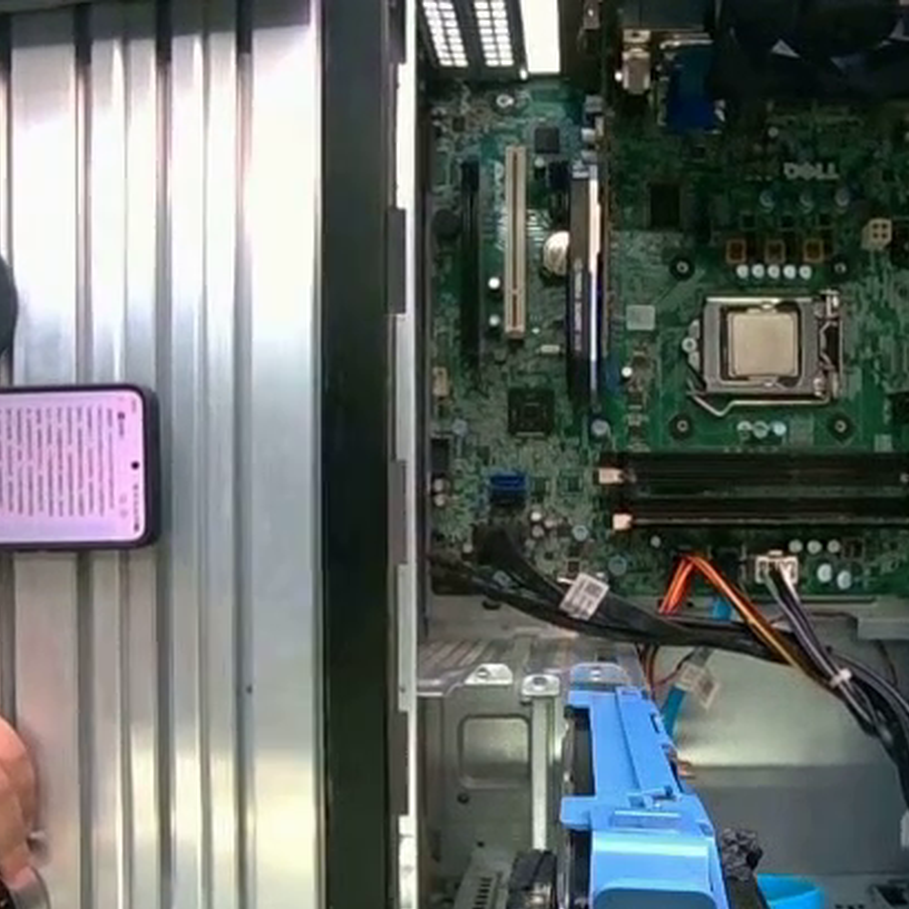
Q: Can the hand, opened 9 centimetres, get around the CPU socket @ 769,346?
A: yes
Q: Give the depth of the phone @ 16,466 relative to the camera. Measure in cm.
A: That's 42.2 centimetres.
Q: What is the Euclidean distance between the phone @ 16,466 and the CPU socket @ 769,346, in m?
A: 0.366 metres
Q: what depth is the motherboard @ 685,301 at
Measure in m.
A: The motherboard @ 685,301 sits about 0.415 metres away.
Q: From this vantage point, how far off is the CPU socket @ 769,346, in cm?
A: The camera is 41.1 centimetres from the CPU socket @ 769,346.
